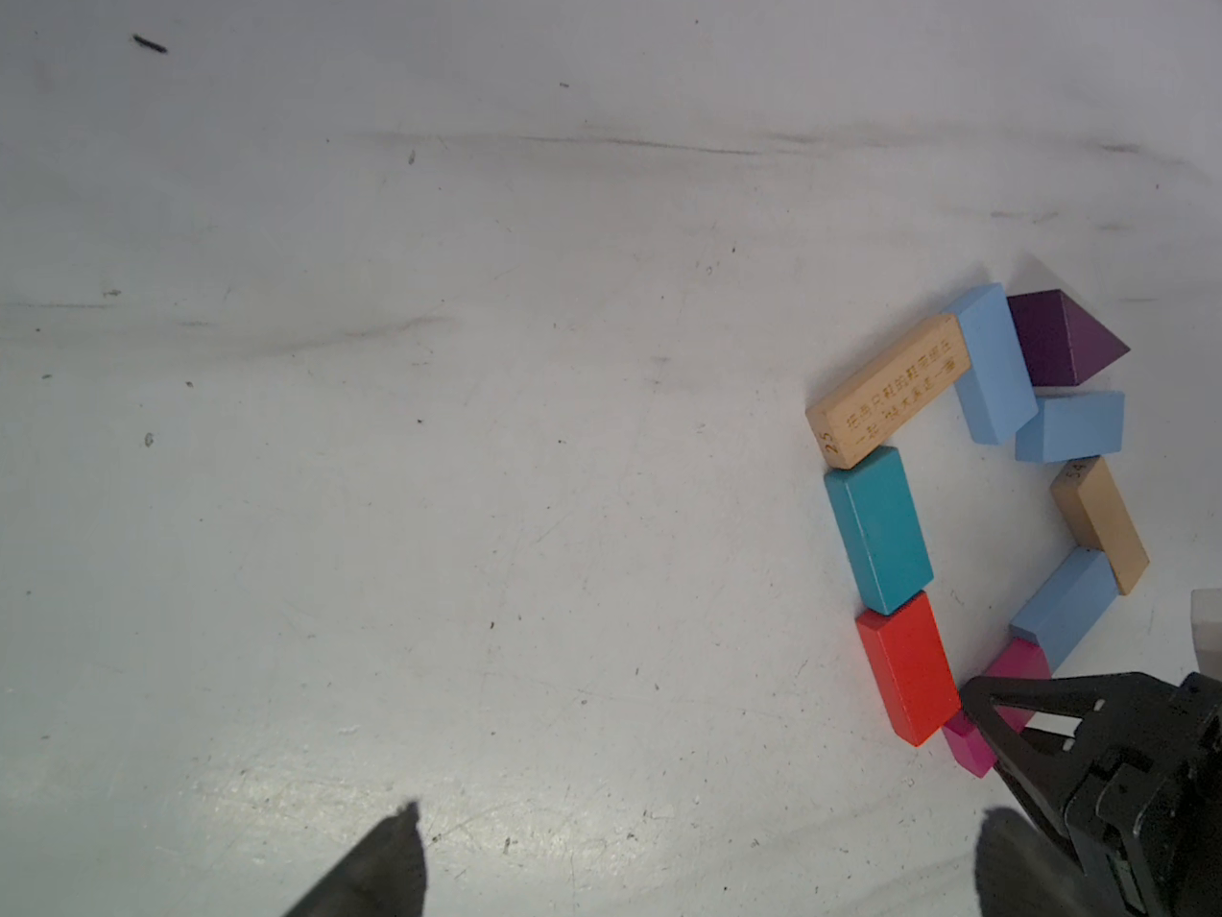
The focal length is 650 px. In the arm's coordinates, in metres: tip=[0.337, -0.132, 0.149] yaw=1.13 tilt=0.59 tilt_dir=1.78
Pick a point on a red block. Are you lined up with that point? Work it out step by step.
Red block: pixel (904, 648)
Spot straight below the gripper: (481, 588)
Error right in the image: about 0.173 m
Error up in the image: about -0.045 m
Image right, in the arm's axes = (cos(yaw), sin(yaw)) = (cos(1.13), sin(1.13)) = (0.427, 0.904)
Image up, in the arm's axes = (-sin(yaw), cos(yaw)) = (-0.904, 0.427)
Move = error right * image right + error up * image up = 0.173 * (0.427, 0.904) + (-0.045) * (-0.904, 0.427) = (0.115, 0.137) m
Goal = tip + move = (0.337, -0.132) + (0.115, 0.137) = (0.452, 0.005) m
Length of the move = sqrt(0.115^2 + 0.137^2) = 0.179 m
Lined up (within 0.02 m)? 0.179 >= 0.02, so no
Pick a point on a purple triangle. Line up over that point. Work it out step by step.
Purple triangle: pixel (1070, 348)
Spot straight below the gripper: (481, 588)
Error right in the image: about 0.246 m
Error up in the image: about 0.075 m
Image right, in the arm's axes = (cos(yaw), sin(yaw)) = (cos(1.13), sin(1.13)) = (0.427, 0.904)
Image up, in the arm's axes = (-sin(yaw), cos(yaw)) = (-0.904, 0.427)
Move = error right * image right + error up * image up = 0.246 * (0.427, 0.904) + 0.075 * (-0.904, 0.427) = (0.037, 0.254) m
Goal = tip + move = (0.337, -0.132) + (0.037, 0.254) = (0.374, 0.122) m
Length of the move = sqrt(0.037^2 + 0.254^2) = 0.257 m
Already lined up (within 0.02 m)? 0.257 >= 0.02, so no
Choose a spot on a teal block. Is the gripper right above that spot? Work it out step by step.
Teal block: pixel (873, 504)
Spot straight below the gripper: (481, 588)
Error right in the image: about 0.152 m
Error up in the image: about 0.016 m
Image right, in the arm's axes = (cos(yaw), sin(yaw)) = (cos(1.13), sin(1.13)) = (0.427, 0.904)
Image up, in the arm's axes = (-sin(yaw), cos(yaw)) = (-0.904, 0.427)
Move = error right * image right + error up * image up = 0.152 * (0.427, 0.904) + 0.016 * (-0.904, 0.427) = (0.050, 0.144) m
Goal = tip + move = (0.337, -0.132) + (0.050, 0.144) = (0.387, 0.012) m
Length of the move = sqrt(0.050^2 + 0.144^2) = 0.152 m
Lined up (within 0.02 m)? 0.152 >= 0.02, so no
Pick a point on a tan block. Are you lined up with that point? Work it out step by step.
Tan block: pixel (853, 420)
Spot straight below the gripper: (481, 588)
Error right in the image: about 0.140 m
Error up in the image: about 0.048 m
Image right, in the arm's axes = (cos(yaw), sin(yaw)) = (cos(1.13), sin(1.13)) = (0.427, 0.904)
Image up, in the arm's axes = (-sin(yaw), cos(yaw)) = (-0.904, 0.427)
Move = error right * image right + error up * image up = 0.140 * (0.427, 0.904) + 0.048 * (-0.904, 0.427) = (0.016, 0.147) m
Goal = tip + move = (0.337, -0.132) + (0.016, 0.147) = (0.353, 0.015) m
Length of the move = sqrt(0.016^2 + 0.147^2) = 0.148 m
Lined up (within 0.02 m)? 0.148 >= 0.02, so no
